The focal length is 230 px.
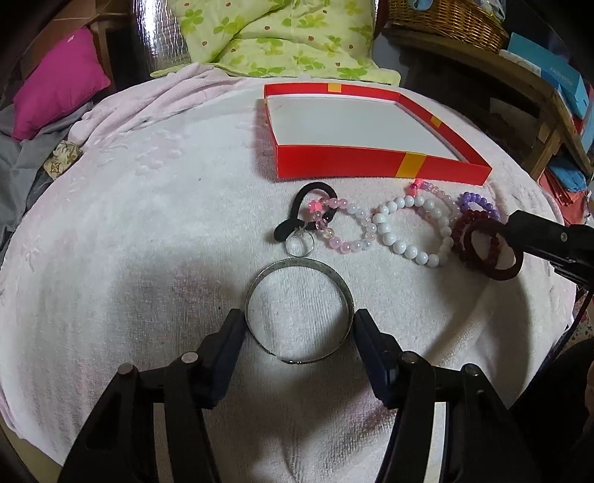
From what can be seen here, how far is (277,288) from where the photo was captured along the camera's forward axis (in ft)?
0.44

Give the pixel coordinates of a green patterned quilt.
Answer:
[274, 40]

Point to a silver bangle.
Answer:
[297, 310]

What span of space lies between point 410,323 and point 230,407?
0.373 ft

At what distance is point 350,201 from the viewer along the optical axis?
17.6cm

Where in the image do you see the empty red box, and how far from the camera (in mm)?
(371, 163), 177 mm

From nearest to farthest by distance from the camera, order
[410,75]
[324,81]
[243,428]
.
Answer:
[243,428] < [324,81] < [410,75]

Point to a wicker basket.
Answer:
(445, 18)

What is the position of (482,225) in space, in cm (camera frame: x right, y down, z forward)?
(17.2, -2.7, 15.9)

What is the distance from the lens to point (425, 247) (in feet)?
0.50

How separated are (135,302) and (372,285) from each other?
0.16 metres

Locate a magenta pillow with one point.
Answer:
(55, 77)

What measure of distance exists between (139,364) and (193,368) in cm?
7.1

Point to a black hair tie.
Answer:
[307,211]

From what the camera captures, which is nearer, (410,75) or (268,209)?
(268,209)

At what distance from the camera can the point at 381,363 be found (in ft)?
0.24

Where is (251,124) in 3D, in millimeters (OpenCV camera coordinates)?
(-61, -177, 268)

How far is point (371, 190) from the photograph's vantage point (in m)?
0.18

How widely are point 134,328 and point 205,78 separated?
0.55m

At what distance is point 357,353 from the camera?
0.12 m

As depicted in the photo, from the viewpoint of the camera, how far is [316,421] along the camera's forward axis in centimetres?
9.5

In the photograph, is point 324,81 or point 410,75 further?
point 410,75

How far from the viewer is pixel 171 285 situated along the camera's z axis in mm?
133
